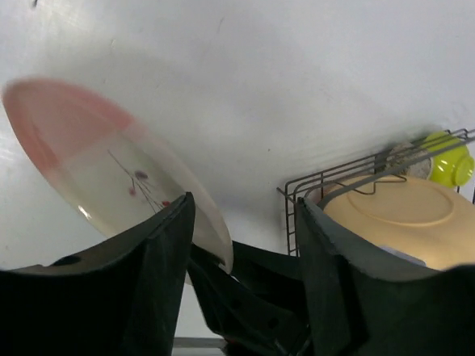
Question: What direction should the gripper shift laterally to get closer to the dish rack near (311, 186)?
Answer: Right

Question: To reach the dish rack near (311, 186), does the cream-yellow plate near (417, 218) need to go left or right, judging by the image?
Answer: Left

